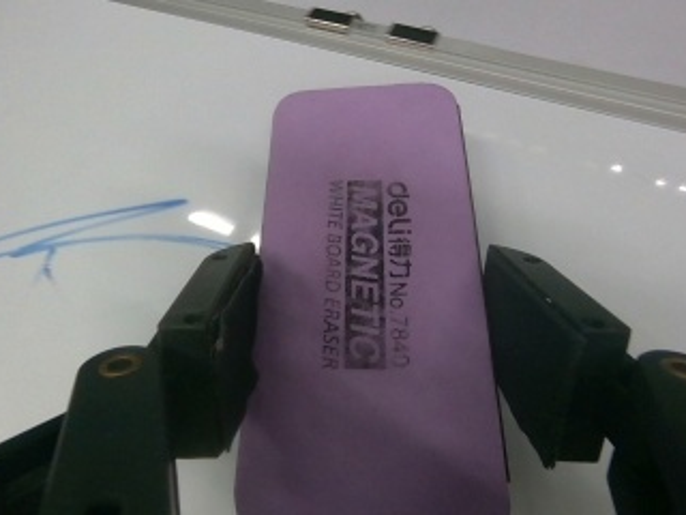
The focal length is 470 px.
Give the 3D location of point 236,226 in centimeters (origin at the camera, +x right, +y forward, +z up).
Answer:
(-3.3, 14.5, 1.0)

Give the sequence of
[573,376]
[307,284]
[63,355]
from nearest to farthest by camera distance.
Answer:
[573,376], [307,284], [63,355]

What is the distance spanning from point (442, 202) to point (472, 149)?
0.065m

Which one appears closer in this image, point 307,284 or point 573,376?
point 573,376

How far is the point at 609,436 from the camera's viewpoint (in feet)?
0.228

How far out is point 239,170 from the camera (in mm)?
155

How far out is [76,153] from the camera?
164 millimetres

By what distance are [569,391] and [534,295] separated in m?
0.016

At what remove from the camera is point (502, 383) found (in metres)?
0.086

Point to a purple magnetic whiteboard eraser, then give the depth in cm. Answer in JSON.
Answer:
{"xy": [367, 194], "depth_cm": 9.7}

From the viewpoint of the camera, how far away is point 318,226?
95mm

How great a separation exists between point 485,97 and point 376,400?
0.120m

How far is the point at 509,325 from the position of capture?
0.083 m

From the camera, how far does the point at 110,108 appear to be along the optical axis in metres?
0.172

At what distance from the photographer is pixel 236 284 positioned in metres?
0.082

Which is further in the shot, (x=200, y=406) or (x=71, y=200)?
(x=71, y=200)

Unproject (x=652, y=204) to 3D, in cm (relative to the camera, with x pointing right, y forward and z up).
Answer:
(9.0, 13.9, 1.5)

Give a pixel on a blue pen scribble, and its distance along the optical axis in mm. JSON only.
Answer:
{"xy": [52, 245], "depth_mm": 147}
